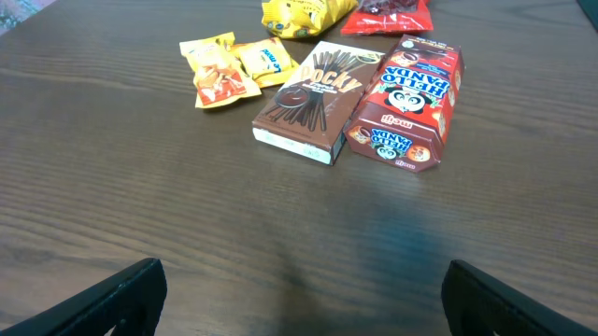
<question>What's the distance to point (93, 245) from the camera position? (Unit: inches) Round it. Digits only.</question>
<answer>9</answer>
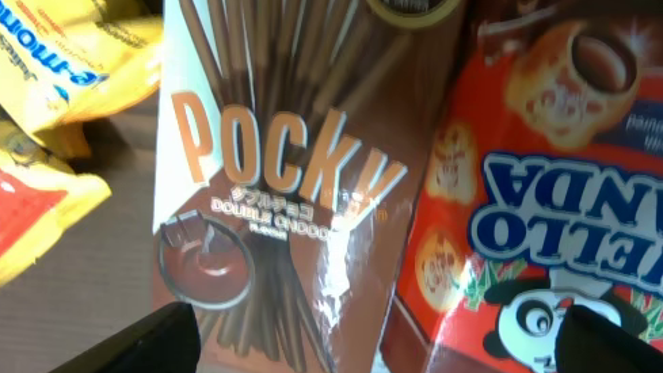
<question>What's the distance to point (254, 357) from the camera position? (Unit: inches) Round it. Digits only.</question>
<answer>6</answer>
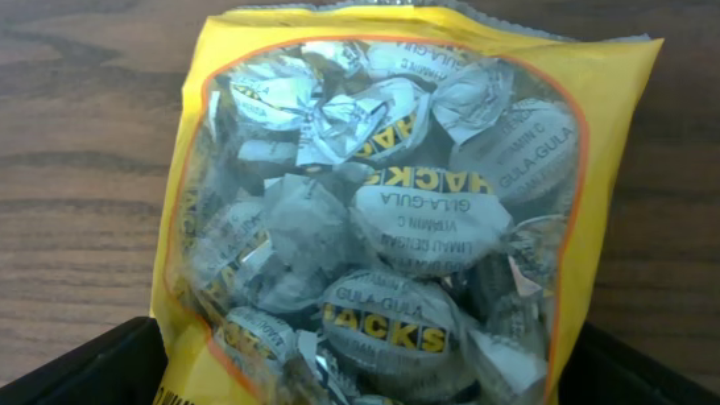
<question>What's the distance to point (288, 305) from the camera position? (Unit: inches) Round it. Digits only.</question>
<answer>3</answer>
